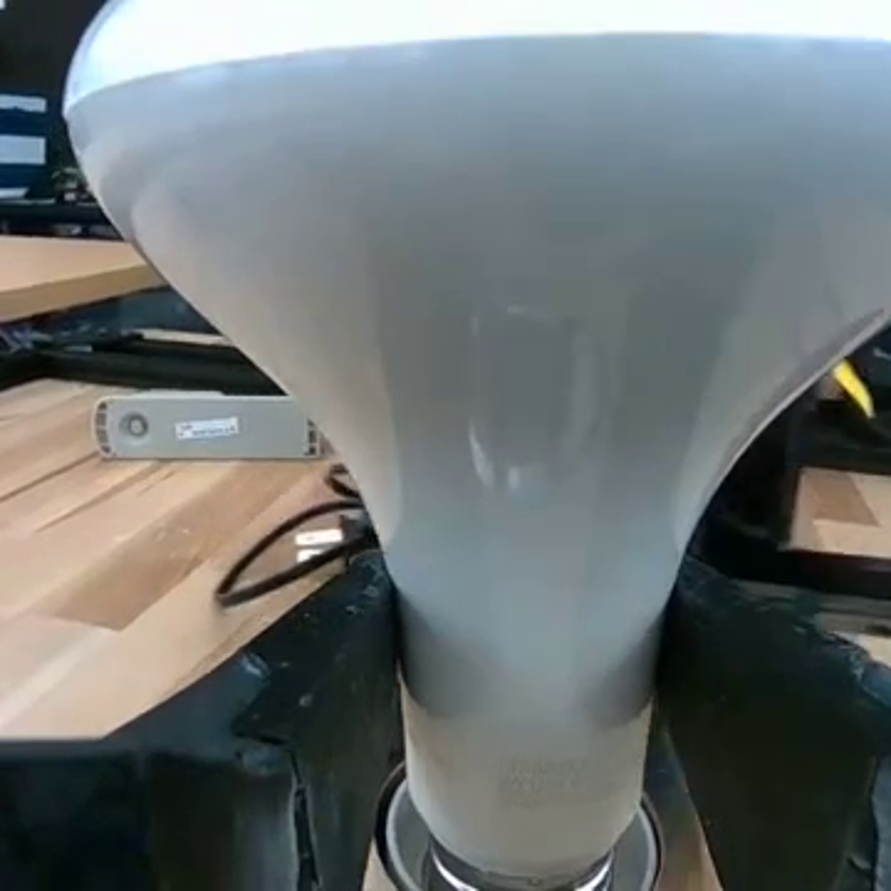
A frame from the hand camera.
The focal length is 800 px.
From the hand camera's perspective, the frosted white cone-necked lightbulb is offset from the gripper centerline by 51 mm up.
